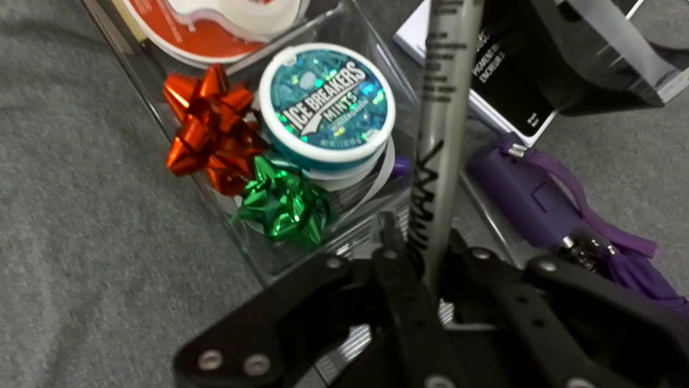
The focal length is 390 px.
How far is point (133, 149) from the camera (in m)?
0.26
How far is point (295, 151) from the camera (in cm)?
20.9
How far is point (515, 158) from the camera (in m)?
0.26
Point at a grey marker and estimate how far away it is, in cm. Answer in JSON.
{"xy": [447, 135], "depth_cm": 12.0}
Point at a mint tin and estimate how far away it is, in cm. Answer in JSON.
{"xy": [328, 105], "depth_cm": 22.2}
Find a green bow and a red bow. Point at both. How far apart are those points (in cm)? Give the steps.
Green bow: pixel (285, 201), depth: about 21.5 cm
Red bow: pixel (213, 131), depth: about 19.8 cm
Gap across the image: about 4.9 cm
Depth gap = 21.5 - 19.8 = 1.7 cm
Distance = sqrt(gap across the image^2 + depth gap^2) = sqrt(4.9^2 + 1.7^2) = 5.2 cm
